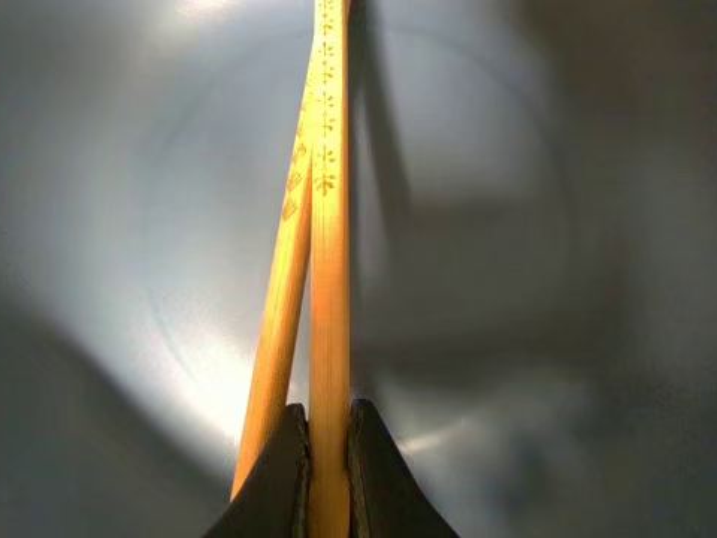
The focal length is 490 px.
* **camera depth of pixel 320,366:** 8.9 cm.
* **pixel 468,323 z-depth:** 12.7 cm.
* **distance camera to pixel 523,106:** 12.8 cm.
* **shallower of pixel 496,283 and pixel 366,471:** Pixel 366,471.
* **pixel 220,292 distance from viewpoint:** 13.5 cm.
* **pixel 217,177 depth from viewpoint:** 13.6 cm.
